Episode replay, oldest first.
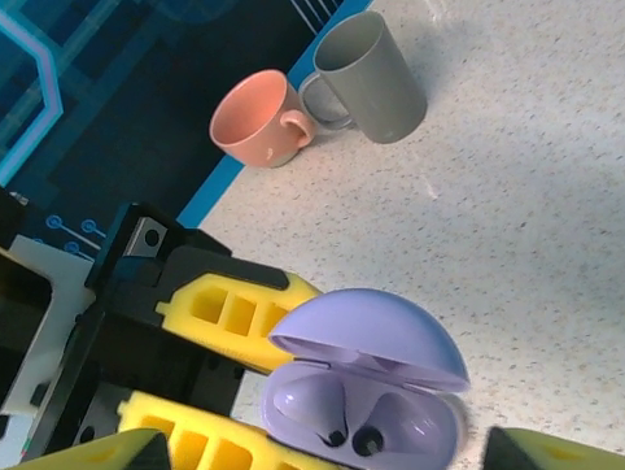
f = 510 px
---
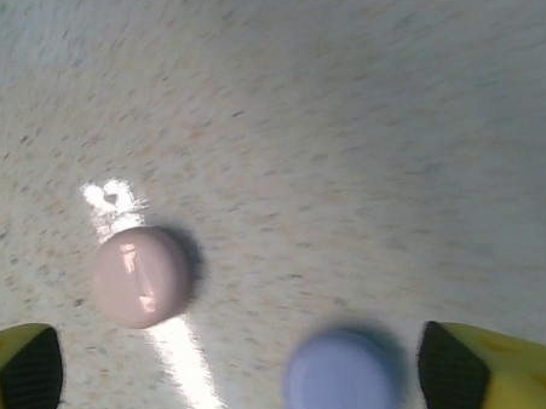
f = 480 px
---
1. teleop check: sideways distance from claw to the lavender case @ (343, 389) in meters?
right 0.04 m
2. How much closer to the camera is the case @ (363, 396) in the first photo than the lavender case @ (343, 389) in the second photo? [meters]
0.08 m
